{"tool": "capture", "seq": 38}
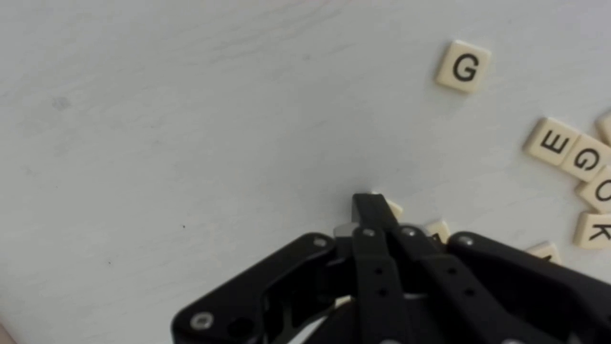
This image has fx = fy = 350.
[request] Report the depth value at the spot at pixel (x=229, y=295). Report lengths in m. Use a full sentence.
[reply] As far as I can tell, the spot at pixel (x=229, y=295) is 0.094 m from the camera.
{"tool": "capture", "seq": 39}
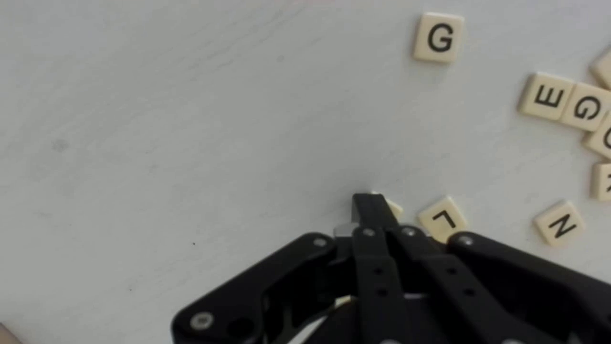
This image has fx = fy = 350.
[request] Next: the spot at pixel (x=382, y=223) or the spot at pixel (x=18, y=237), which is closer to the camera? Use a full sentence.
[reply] When the spot at pixel (x=382, y=223) and the spot at pixel (x=18, y=237) are compared by distance to the camera, the closer is the spot at pixel (x=382, y=223).
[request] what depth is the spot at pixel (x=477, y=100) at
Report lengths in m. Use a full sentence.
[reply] From where the picture was taken, the spot at pixel (x=477, y=100) is about 0.161 m away.
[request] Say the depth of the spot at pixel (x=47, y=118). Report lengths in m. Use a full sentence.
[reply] In camera coordinates, the spot at pixel (x=47, y=118) has a depth of 0.163 m.
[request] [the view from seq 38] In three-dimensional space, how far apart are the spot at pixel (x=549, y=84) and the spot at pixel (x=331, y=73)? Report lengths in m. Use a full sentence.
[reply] The spot at pixel (x=549, y=84) and the spot at pixel (x=331, y=73) sit about 0.100 m from each other.
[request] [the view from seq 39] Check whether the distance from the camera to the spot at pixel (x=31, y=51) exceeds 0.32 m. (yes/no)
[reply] no
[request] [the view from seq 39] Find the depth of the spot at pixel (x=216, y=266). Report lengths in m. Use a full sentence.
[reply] The spot at pixel (x=216, y=266) has a depth from the camera of 0.185 m.
